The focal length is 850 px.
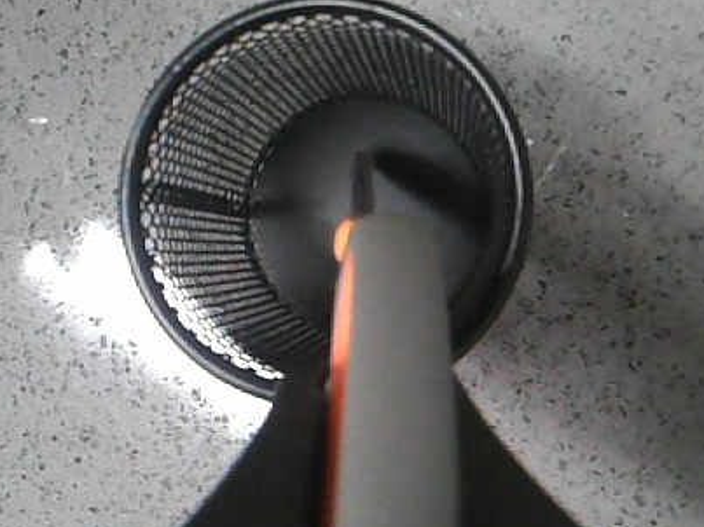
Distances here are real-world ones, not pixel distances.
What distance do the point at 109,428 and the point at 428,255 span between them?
8.47 inches

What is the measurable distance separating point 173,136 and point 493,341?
12.6cm

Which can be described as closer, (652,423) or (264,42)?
(264,42)

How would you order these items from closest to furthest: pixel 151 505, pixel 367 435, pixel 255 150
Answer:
pixel 367 435
pixel 255 150
pixel 151 505

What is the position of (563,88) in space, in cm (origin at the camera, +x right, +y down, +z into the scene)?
(6.8, -5.6, 27.1)

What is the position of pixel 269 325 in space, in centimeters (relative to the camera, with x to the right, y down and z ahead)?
(-2.2, 1.7, 23.6)

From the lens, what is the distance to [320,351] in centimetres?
24.3

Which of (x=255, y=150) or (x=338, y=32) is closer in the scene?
(x=338, y=32)

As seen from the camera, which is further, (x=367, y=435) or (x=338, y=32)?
(x=338, y=32)

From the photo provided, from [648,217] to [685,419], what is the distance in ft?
0.206

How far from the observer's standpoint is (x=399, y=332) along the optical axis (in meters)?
0.087

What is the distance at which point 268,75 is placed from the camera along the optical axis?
218mm

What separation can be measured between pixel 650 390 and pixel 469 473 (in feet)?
0.654

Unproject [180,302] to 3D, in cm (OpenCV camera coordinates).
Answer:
(-3.9, 0.9, 19.7)

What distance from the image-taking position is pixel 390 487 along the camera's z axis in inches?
2.92

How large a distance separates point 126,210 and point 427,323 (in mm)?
118

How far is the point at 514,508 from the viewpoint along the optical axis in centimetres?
8.0

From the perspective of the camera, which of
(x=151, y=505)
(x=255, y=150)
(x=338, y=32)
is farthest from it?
(x=151, y=505)

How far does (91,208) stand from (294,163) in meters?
0.071

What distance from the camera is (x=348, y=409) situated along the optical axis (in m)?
0.080

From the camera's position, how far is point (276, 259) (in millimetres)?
277

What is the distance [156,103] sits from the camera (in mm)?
188

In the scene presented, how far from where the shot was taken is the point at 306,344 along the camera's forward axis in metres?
0.241
